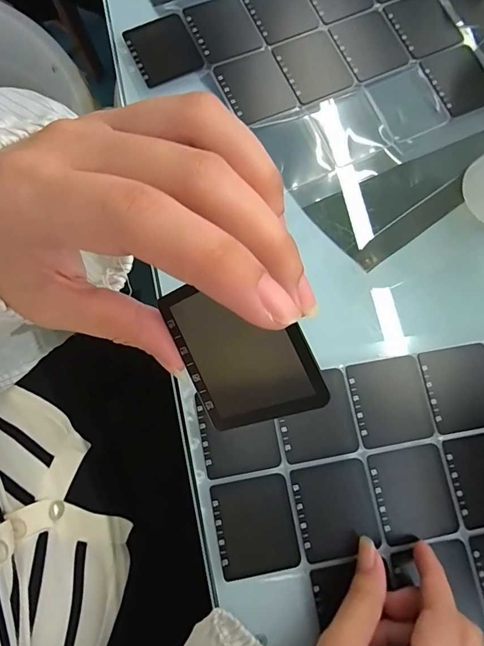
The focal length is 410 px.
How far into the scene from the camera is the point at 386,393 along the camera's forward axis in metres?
0.295

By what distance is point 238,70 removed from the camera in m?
0.313

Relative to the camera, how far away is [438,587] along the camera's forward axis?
250mm

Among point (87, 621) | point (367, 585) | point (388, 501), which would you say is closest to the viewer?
point (367, 585)

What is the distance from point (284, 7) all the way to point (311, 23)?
26 millimetres

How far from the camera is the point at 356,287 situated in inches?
12.18

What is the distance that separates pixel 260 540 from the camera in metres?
0.269

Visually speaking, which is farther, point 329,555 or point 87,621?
point 87,621

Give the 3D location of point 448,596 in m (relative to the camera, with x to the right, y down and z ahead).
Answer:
(0.111, 0.148, 0.247)

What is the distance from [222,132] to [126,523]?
34.9cm

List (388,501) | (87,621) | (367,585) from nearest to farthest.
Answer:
(367,585) < (388,501) < (87,621)

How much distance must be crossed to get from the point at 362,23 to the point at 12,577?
1.634 ft

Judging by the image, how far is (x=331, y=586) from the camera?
0.269m

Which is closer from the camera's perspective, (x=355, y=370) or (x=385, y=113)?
(x=355, y=370)

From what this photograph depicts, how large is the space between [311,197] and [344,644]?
276 millimetres

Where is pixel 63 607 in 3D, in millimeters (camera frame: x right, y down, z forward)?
(-134, 210, 306)

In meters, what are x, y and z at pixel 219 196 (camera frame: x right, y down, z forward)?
(-0.006, -0.034, 0.105)

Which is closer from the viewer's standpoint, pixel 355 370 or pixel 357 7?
pixel 355 370

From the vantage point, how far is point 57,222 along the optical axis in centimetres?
10.0

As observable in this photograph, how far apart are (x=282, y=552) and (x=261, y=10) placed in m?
0.403

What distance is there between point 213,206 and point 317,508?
233 millimetres

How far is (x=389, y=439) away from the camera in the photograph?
291 mm

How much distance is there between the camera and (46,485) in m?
0.322
